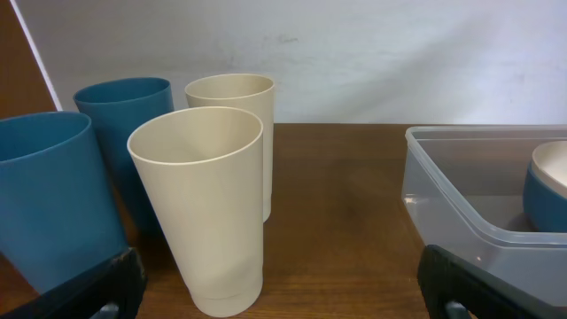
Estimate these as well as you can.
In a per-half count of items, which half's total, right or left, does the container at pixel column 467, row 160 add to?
Right
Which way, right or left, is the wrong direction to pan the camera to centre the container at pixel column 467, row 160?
Left
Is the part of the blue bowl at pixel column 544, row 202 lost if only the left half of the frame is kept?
Yes
